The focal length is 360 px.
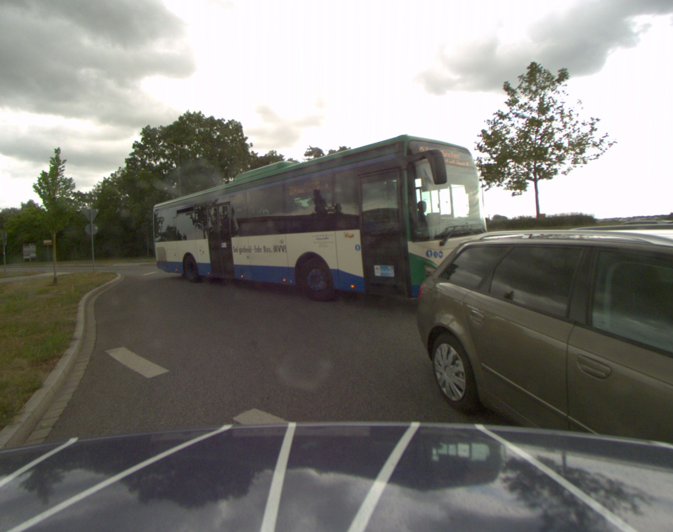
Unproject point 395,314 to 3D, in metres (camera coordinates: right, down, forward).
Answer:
(1.05, 0.89, 7.12)

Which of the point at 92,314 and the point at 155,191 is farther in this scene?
the point at 155,191

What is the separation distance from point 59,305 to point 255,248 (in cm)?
499

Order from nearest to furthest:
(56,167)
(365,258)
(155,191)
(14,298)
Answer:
(365,258) → (14,298) → (56,167) → (155,191)

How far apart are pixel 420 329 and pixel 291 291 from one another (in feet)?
16.4

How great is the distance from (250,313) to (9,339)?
4178 millimetres

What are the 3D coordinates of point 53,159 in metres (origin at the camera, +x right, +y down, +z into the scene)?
(-11.01, -4.10, 12.59)

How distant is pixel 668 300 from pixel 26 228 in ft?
264

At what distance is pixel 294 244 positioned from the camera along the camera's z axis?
791 cm

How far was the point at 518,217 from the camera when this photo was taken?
64.5 ft

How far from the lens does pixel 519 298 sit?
297 centimetres

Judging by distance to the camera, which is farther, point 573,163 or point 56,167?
point 573,163

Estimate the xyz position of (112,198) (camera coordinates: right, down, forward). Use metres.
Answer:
(-33.31, -9.89, 49.66)

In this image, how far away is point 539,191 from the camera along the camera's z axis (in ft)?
60.8

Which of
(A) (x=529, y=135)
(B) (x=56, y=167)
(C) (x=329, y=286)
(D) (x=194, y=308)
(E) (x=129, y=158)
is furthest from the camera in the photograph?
(E) (x=129, y=158)

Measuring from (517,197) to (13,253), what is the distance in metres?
81.3

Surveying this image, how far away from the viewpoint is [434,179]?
5281 millimetres

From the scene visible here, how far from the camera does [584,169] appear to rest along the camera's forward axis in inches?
711

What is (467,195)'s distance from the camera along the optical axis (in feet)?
24.8

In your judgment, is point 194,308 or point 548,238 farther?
point 548,238

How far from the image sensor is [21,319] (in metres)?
7.26

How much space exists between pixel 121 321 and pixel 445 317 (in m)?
6.93

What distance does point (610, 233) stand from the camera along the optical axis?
14214 millimetres
